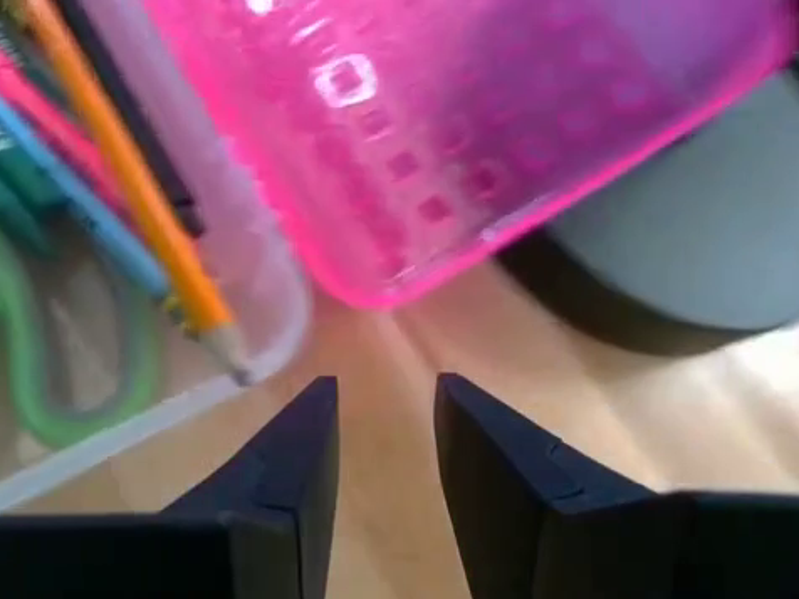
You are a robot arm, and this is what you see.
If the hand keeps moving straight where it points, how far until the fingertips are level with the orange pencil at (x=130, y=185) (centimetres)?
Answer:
~4.6 cm
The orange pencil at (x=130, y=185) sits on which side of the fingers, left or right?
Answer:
left
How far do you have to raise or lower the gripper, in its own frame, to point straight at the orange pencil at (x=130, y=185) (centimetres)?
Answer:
up by 3.5 cm
